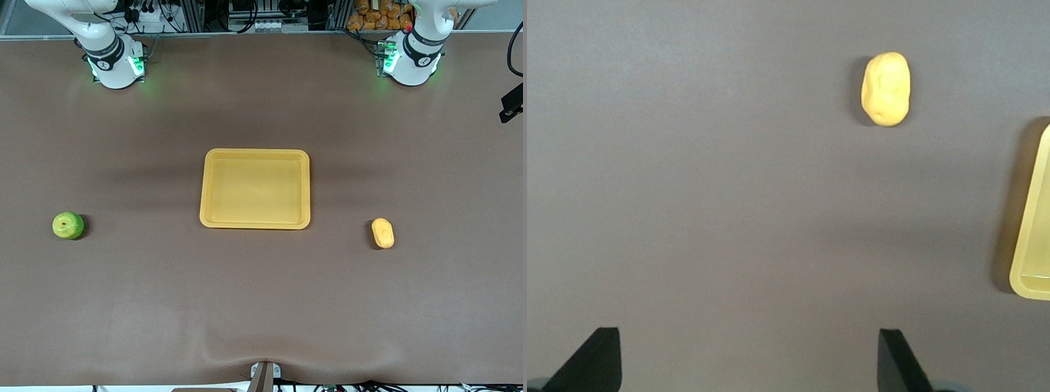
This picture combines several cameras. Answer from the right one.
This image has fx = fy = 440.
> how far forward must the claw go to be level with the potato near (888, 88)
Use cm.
36.7 cm
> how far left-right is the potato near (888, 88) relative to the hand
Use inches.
right: 5.5 in
